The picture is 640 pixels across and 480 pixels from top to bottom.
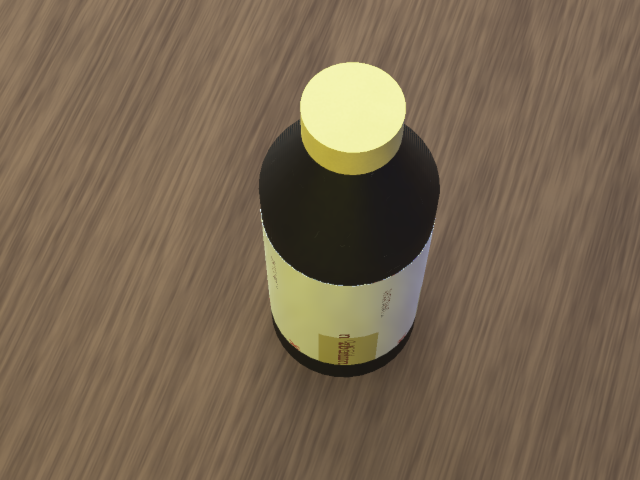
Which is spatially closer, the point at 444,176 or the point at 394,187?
the point at 394,187

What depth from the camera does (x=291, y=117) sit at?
0.510 meters

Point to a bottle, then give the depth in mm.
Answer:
[347, 223], 353 mm

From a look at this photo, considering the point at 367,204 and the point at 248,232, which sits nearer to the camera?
the point at 367,204

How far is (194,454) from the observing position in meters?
0.446

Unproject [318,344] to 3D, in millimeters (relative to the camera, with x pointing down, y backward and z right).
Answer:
(38, -430, -1)

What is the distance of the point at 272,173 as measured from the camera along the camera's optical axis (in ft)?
1.202

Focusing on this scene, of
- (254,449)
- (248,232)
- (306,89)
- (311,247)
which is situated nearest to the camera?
(306,89)

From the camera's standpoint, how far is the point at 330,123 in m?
0.330

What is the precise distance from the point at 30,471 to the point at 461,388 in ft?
0.551

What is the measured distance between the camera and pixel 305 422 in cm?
45.1

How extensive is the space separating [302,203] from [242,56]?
0.185 meters

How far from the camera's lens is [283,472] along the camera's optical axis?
1.453 ft

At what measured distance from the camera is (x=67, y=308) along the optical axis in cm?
47.2

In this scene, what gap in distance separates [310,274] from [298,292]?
0.021 metres

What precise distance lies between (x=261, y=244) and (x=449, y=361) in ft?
0.298

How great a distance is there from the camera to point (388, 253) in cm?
36.2

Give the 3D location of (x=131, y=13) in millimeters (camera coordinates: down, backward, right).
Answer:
(-103, -533, -86)
